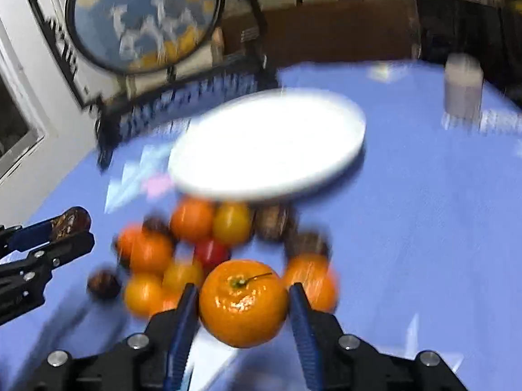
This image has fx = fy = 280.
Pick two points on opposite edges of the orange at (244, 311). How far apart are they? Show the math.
Real span ≈ 3.8 cm
Edge pixels: (244, 259), (244, 348)
Apparent span = 348 − 259 = 89 px
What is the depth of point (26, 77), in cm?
90.3
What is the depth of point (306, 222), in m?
0.266
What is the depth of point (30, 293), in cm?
11.7
